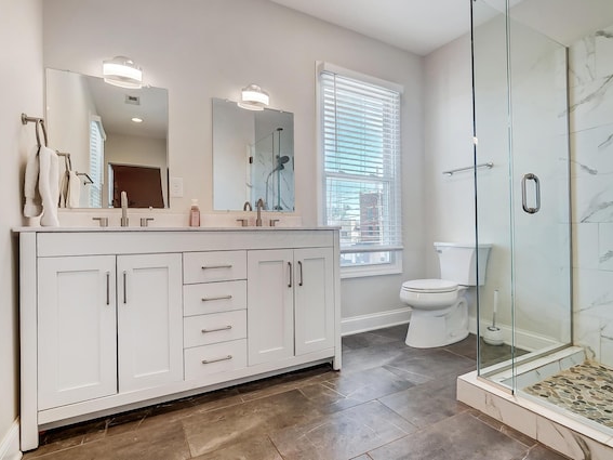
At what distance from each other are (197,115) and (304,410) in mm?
1848

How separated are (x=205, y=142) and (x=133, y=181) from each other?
502 millimetres

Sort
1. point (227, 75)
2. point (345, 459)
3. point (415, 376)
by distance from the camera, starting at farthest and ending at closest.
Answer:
point (227, 75), point (415, 376), point (345, 459)

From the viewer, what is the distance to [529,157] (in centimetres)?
204

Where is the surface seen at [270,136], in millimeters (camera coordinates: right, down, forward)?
(-252, -669, 2471)

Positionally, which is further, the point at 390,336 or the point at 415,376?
the point at 390,336

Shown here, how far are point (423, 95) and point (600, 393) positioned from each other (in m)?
2.66

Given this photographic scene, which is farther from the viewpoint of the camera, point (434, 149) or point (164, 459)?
point (434, 149)

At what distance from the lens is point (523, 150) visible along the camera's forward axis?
2.03 m

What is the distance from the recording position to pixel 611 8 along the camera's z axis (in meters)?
1.92

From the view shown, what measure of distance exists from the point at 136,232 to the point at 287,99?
151 cm

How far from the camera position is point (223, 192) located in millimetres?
2298

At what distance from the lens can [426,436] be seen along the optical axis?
4.53 feet

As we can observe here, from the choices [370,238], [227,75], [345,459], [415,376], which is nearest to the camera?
[345,459]

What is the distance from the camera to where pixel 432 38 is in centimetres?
293

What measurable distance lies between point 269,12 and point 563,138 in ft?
7.18

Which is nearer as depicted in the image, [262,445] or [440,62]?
[262,445]

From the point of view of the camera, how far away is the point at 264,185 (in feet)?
7.96

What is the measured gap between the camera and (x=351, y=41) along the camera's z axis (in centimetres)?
283

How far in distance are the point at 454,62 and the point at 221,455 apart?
3.28 meters

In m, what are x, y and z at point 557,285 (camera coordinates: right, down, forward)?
(1.61, 0.35, 2.12)

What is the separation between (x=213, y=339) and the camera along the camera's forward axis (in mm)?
1753

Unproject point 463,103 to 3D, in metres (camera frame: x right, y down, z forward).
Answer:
(1.34, -1.08, 2.86)
